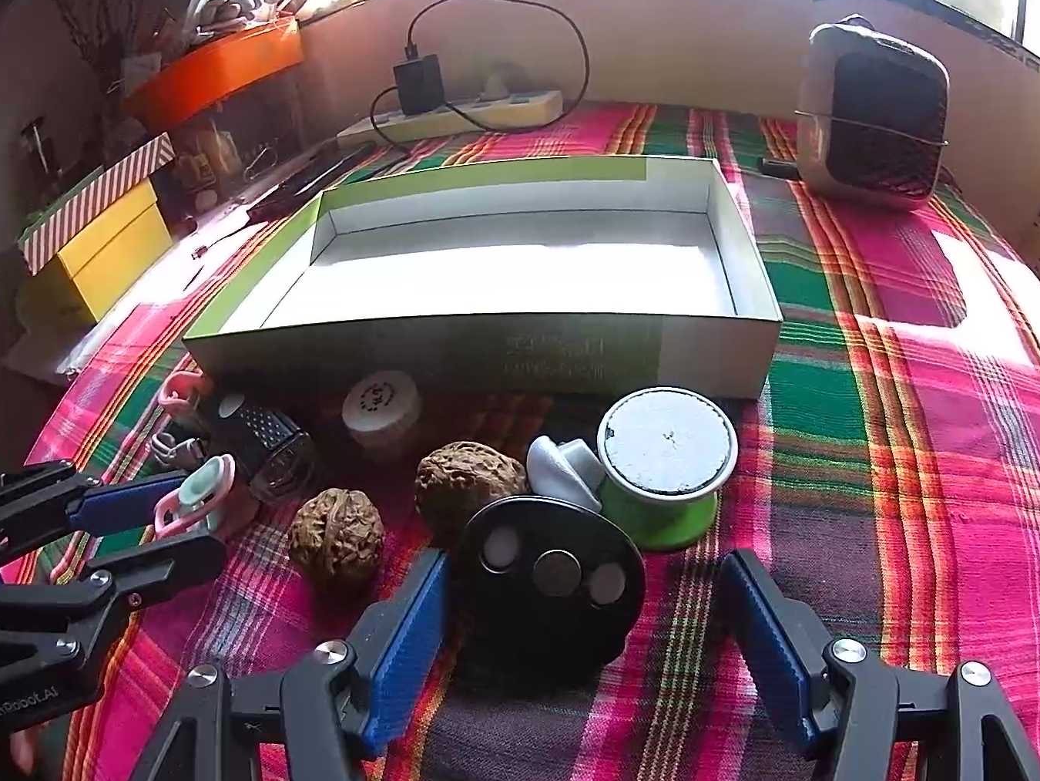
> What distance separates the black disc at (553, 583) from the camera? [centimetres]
10.6
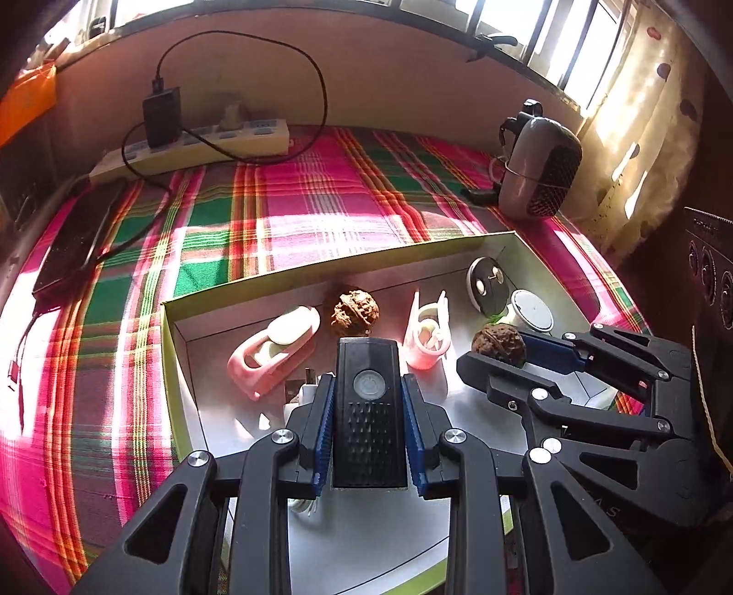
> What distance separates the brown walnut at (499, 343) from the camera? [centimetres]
12.9
